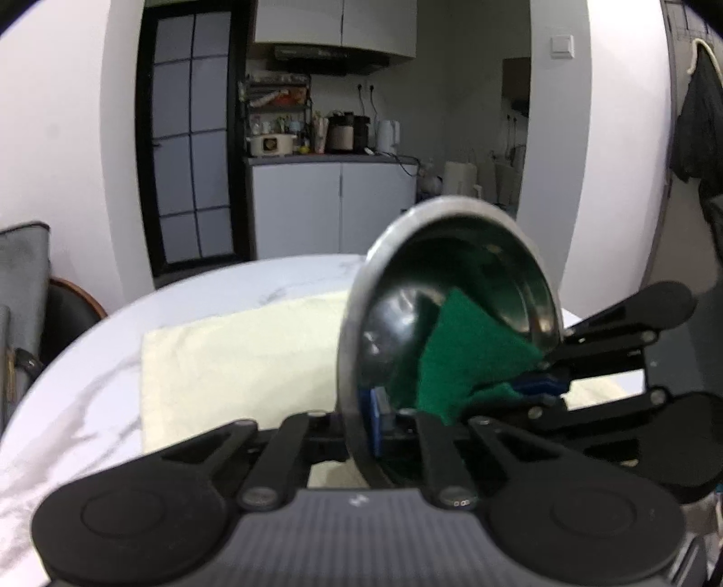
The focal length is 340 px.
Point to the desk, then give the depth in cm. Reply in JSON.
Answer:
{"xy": [91, 384], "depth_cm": 20.5}

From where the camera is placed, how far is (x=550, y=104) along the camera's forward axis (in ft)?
2.615

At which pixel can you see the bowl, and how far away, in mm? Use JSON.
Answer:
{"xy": [399, 320], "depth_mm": 174}

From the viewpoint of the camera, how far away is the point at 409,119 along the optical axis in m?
2.081

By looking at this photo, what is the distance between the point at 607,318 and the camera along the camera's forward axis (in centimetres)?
14.1

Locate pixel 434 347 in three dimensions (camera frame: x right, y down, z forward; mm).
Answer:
(41, 15, 178)

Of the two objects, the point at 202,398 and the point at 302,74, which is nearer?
the point at 202,398

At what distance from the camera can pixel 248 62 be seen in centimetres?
151.6

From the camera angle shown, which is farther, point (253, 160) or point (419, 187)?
point (419, 187)

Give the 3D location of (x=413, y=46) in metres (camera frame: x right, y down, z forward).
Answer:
(0.336, -1.660, 1.496)

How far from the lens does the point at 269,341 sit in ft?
0.888

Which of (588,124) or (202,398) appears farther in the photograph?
(588,124)

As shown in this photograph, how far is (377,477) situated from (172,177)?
2.224m

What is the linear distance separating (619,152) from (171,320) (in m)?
1.331

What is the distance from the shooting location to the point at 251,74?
154.4cm

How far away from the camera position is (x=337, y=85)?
178.6 centimetres

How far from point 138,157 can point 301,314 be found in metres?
2.066

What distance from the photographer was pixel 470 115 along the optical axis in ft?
6.609

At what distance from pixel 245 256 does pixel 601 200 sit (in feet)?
6.728
